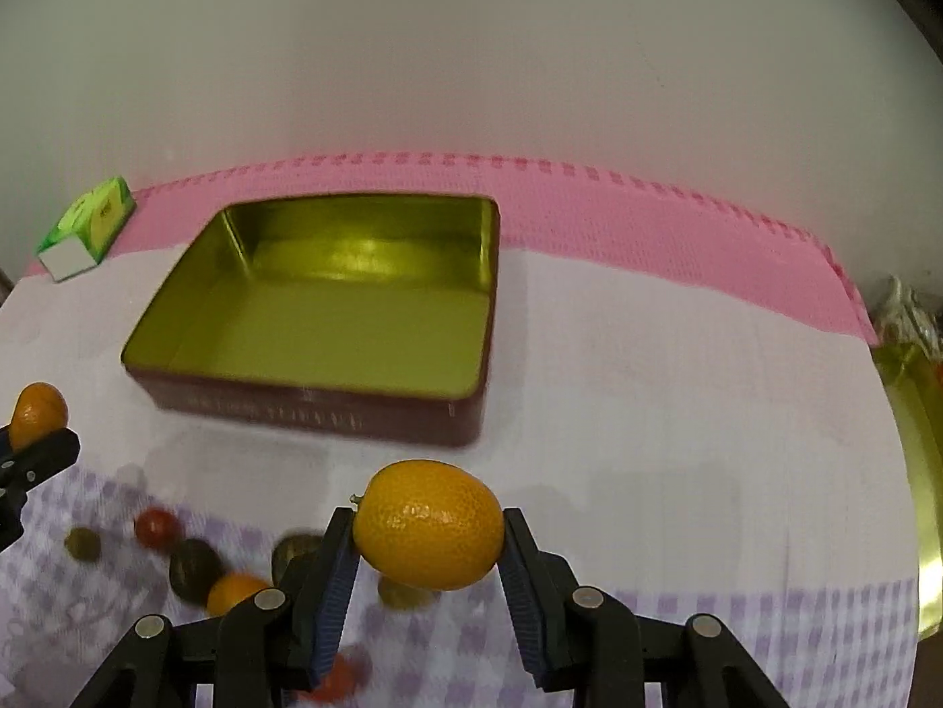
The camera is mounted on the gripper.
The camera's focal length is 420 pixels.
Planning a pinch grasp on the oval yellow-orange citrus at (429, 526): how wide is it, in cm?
The real width of the oval yellow-orange citrus at (429, 526) is roughly 3.9 cm.
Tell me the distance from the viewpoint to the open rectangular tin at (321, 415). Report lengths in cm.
The open rectangular tin at (321, 415) has a depth from the camera of 21.9 cm.
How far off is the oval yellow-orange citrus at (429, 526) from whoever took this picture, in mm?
The range from the camera to the oval yellow-orange citrus at (429, 526) is 102 mm.
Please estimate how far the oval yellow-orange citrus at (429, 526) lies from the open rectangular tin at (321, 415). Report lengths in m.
The segment joining the oval yellow-orange citrus at (429, 526) and the open rectangular tin at (321, 415) has a length of 0.133 m.
